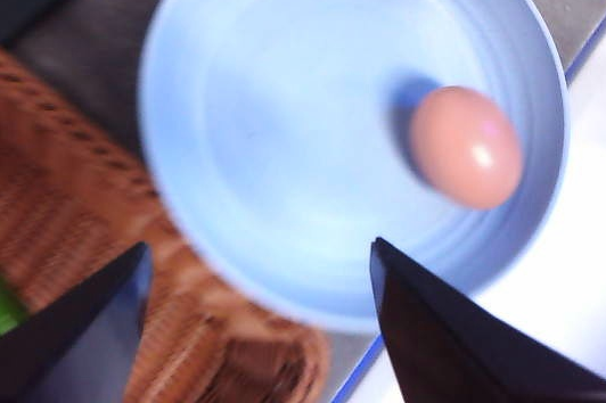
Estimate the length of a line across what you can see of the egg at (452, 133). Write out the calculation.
Real size ≈ 6.0 cm
Endpoints: (420, 101), (512, 194)
Apparent size = √((512 − 420)² + (194 − 101)²) = 131 px
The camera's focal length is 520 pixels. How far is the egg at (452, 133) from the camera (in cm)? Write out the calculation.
Depth = focal length × real size ÷ apparent size = 520 × 6.0 ÷ 131 = 23.8 cm
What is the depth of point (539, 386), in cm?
6.9
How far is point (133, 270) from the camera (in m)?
0.109
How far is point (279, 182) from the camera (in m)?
0.261
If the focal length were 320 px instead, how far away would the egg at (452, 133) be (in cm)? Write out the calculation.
Depth = focal length × real size ÷ apparent size = 320 × 6.0 ÷ 131 = 14.7 cm
